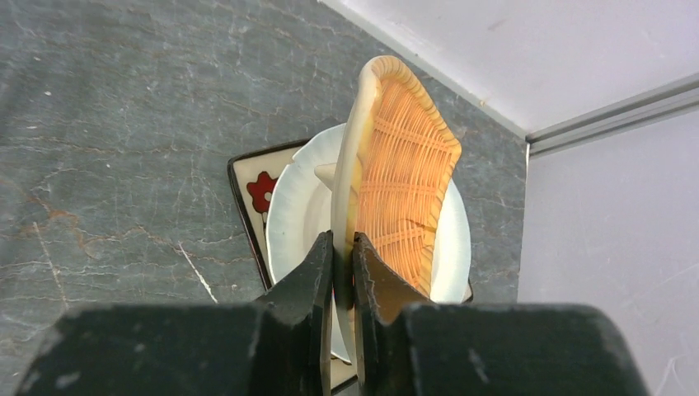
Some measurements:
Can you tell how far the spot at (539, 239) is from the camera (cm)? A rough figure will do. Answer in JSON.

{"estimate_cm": 50}

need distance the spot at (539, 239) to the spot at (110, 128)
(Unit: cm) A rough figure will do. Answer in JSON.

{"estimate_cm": 52}

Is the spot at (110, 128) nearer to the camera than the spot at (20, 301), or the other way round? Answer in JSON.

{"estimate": "spot at (20, 301)"}

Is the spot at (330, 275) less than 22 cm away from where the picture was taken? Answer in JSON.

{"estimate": true}

